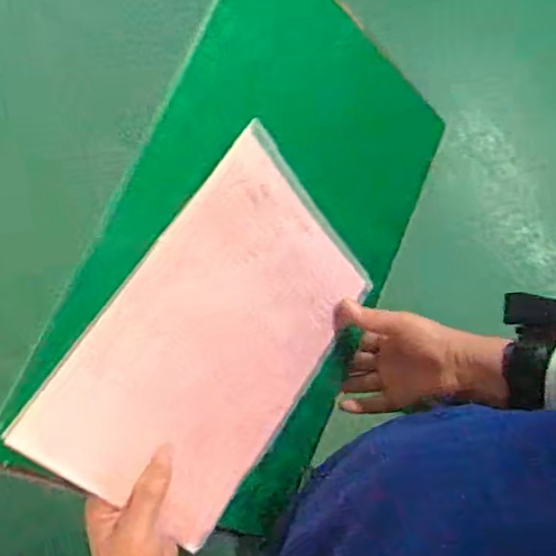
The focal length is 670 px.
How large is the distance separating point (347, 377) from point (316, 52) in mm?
311

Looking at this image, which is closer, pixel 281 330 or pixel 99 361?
pixel 99 361

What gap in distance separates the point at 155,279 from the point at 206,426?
14.2 centimetres

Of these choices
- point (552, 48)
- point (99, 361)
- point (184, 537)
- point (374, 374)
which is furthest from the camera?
point (552, 48)

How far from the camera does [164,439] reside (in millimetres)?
556

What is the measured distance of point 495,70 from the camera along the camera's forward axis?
861 mm

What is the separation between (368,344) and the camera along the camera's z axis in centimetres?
66.8

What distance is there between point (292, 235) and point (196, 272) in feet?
0.340

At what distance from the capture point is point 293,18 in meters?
0.591

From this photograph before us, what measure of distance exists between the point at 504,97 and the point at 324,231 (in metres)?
0.372

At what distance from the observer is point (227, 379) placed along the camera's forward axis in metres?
0.585

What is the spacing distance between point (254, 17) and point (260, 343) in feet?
0.910

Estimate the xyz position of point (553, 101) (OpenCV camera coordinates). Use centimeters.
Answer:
(30.9, -19.8, 76.3)

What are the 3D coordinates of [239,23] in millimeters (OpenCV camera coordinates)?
(-32, -210, 559)

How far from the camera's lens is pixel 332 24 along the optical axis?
0.611m

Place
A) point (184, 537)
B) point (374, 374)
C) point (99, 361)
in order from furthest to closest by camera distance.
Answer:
point (374, 374), point (184, 537), point (99, 361)

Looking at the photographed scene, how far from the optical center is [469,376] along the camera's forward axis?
1.937ft

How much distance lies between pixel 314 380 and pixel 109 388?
0.208m

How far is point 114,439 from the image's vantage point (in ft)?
1.718

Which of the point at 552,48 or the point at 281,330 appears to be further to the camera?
the point at 552,48

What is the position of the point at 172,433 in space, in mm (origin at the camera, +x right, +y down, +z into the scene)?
(-88, 130, 561)

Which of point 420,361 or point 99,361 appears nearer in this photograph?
point 99,361

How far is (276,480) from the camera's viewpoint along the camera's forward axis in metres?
0.592
